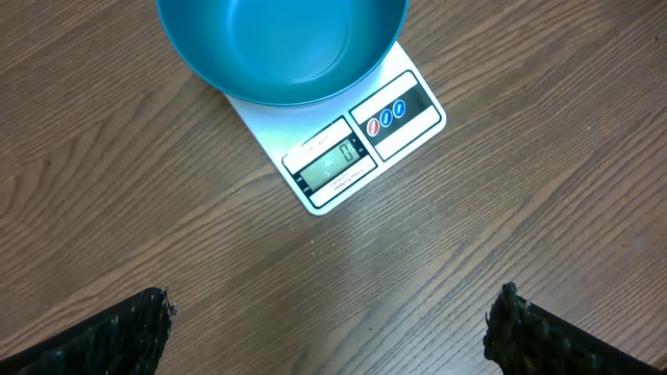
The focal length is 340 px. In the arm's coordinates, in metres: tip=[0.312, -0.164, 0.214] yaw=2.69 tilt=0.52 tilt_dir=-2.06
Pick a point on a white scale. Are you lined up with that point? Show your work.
White scale: at (359, 156)
Going straight down, the gripper lands at: (329, 239)
Offset right in the picture ~ 0.026 m
Offset up in the picture ~ 0.075 m
Picture right, in the arm's axes = (cos(yaw), sin(yaw)) = (cos(2.69), sin(2.69)) = (-0.900, 0.436)
Picture up, in the arm's axes = (-sin(yaw), cos(yaw)) = (-0.436, -0.900)
Move = offset right * picture right + offset up * picture up = 0.026 * (-0.900, 0.436) + 0.075 * (-0.436, -0.900) = (-0.056, -0.056) m
Goal = tip + move = (0.312, -0.164) + (-0.056, -0.056) = (0.256, -0.220) m
Distance to move = sqrt((-0.056)**2 + (-0.056)**2) = 0.079 m
Lined up (within 0.02 m)? 0.079 >= 0.02, so no
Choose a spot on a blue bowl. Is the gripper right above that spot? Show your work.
Blue bowl: at (281, 47)
Going straight down, the gripper lands at: (329, 239)
Offset right in the picture ~ -0.042 m
Offset up in the picture ~ 0.166 m
Picture right, in the arm's axes = (cos(yaw), sin(yaw)) = (cos(2.69), sin(2.69)) = (-0.900, 0.436)
Picture up, in the arm's axes = (-sin(yaw), cos(yaw)) = (-0.436, -0.900)
Move = offset right * picture right + offset up * picture up = -0.042 * (-0.900, 0.436) + 0.166 * (-0.436, -0.900) = (-0.035, -0.168) m
Goal = tip + move = (0.312, -0.164) + (-0.035, -0.168) = (0.277, -0.332) m
Distance to move = sqrt((-0.035)**2 + (-0.168)**2) = 0.172 m
Lined up (within 0.02 m)? 0.172 >= 0.02, so no
